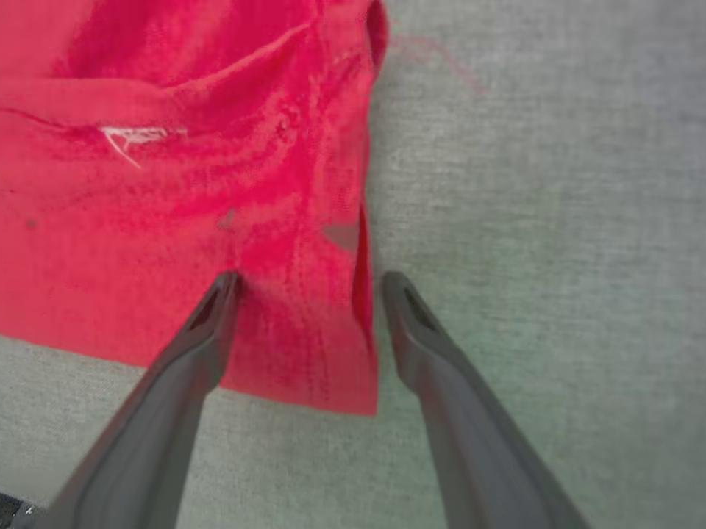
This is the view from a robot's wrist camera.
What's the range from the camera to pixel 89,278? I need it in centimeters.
approximately 11.1 cm
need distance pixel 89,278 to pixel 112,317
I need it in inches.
approximately 0.6 in
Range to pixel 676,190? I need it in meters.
approximately 0.099 m
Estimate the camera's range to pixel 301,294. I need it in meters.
approximately 0.098 m
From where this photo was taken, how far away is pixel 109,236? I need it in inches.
approximately 4.3 in
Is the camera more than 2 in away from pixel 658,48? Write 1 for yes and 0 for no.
1
